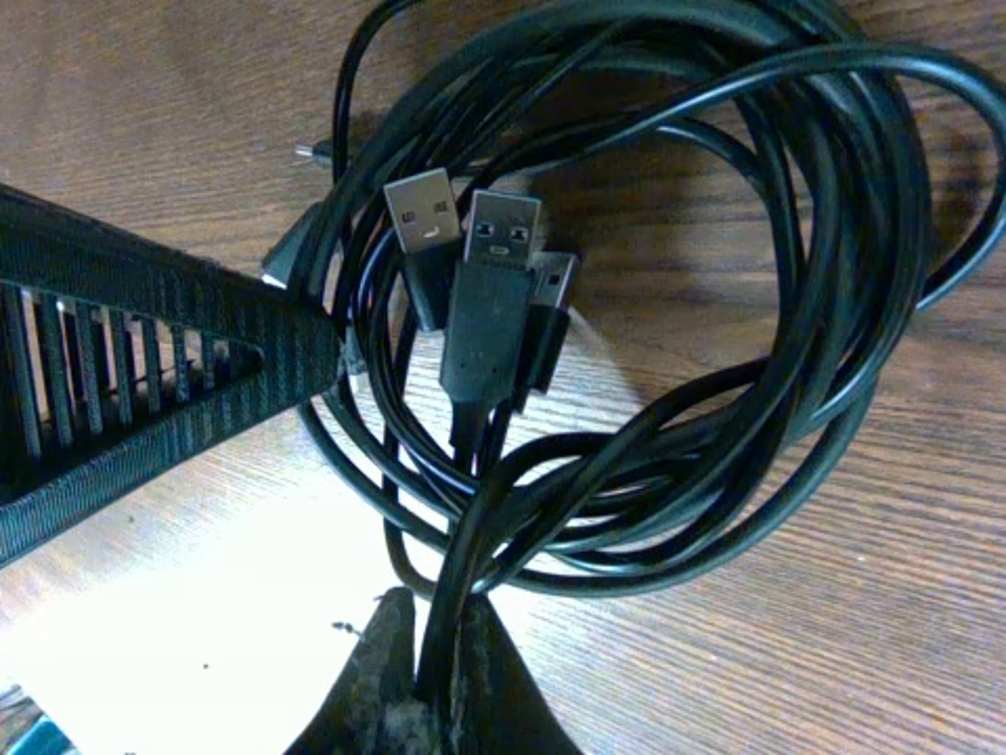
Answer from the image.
I need the length of the plug near [420, 198]. Give it in mm. Roughly is fine. Say it as you would aloud. Answer: twenty-seven millimetres
In the real world, how wide is the plug near [420, 198] in mm? Roughly is fine. Say it as you would aloud. Answer: eleven millimetres
Report the depth value at the plug near [420, 198]. Give it in mm. Roughly is fine. Say it as you would aloud. Answer: one hundred twenty millimetres
